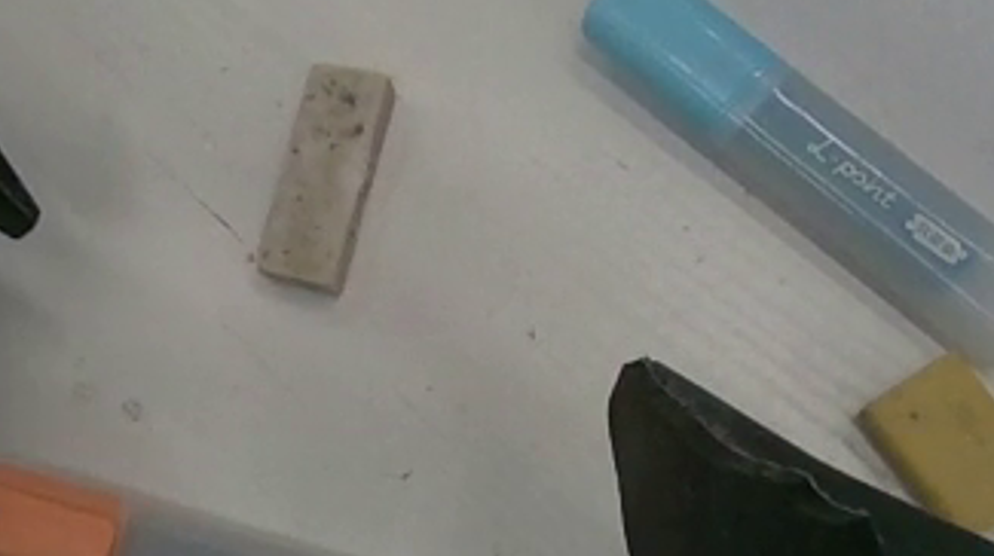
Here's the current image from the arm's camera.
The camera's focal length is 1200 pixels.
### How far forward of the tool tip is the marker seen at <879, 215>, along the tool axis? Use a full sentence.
Moving straight along its axis, the tool tip reaches the level of the marker seen at <879, 215> after 9 cm.

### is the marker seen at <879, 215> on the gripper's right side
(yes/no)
yes

